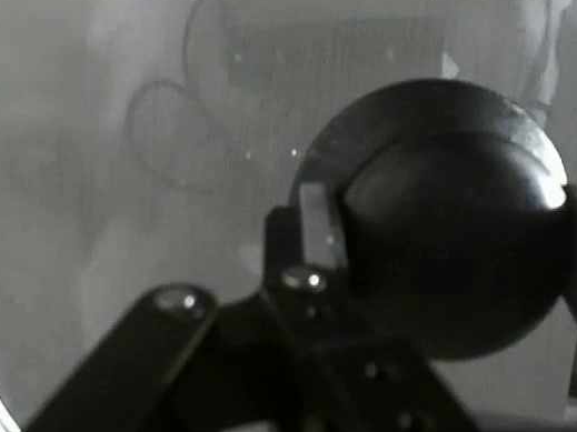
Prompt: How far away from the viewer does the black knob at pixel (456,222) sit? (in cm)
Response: 15.6

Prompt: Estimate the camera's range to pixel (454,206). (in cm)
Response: 15.6

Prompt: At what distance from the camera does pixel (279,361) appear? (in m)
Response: 0.120

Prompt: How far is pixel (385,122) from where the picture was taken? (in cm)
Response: 16.8

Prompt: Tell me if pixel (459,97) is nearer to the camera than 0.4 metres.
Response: yes

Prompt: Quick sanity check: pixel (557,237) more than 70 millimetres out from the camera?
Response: yes

